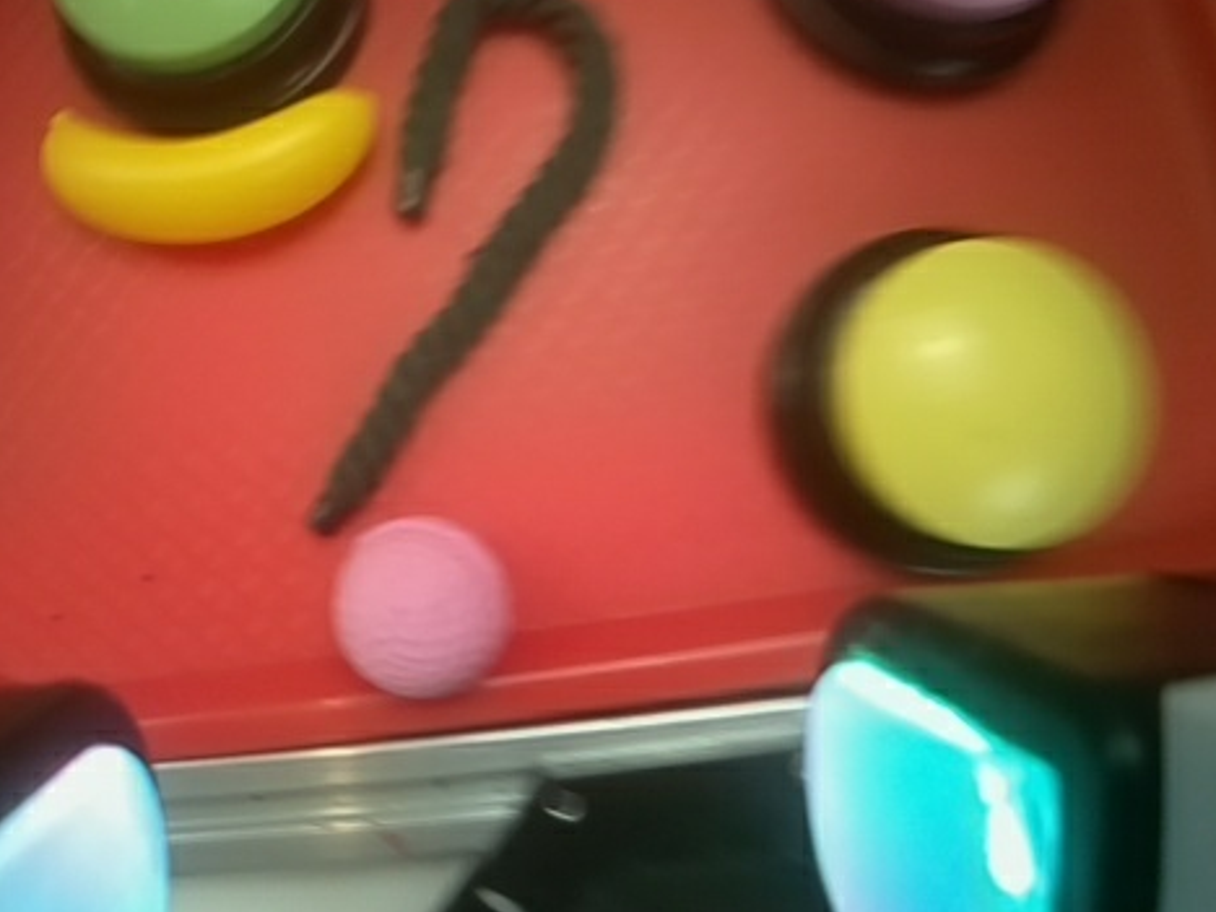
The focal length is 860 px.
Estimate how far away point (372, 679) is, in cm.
19.5
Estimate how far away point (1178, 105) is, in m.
0.234
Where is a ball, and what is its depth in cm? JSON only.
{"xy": [422, 606], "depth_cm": 19.1}
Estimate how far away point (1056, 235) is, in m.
0.231
